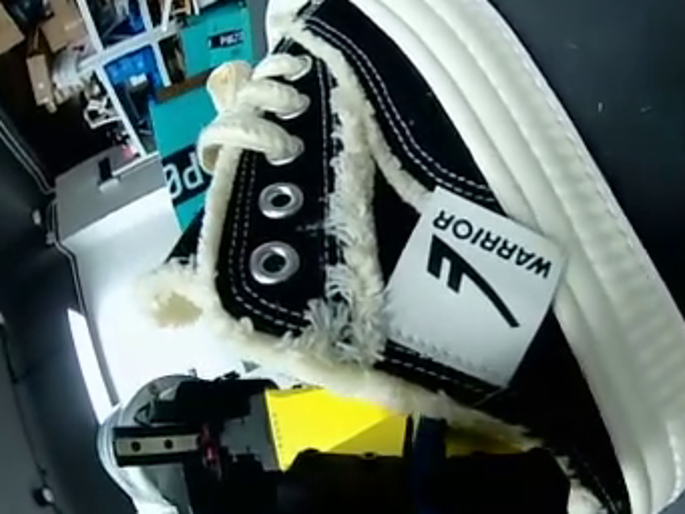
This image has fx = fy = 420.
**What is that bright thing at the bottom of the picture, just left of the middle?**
It is a bright yellow object with flat faces, partly hidden by dark parts.

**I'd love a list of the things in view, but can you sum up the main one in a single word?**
Sneaker

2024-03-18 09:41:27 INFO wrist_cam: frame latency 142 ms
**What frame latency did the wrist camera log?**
The log gives a frame latency of 142 ms.

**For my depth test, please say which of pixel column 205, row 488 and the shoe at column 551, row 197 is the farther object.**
pixel column 205, row 488

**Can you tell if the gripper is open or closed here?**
It isn't clear from this view whether the gripper is open or closed.

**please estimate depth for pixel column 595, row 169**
about 8.9 cm

